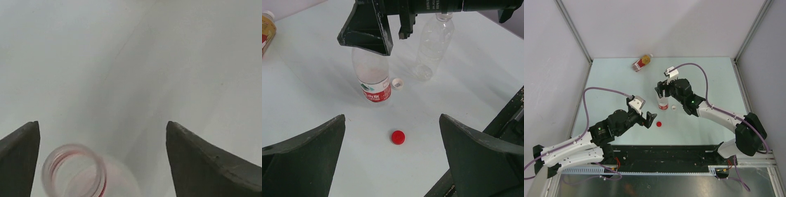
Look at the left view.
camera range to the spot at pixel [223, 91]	397 mm
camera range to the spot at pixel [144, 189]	341 mm
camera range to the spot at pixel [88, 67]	417 mm
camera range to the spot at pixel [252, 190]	67 mm
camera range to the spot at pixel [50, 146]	364 mm
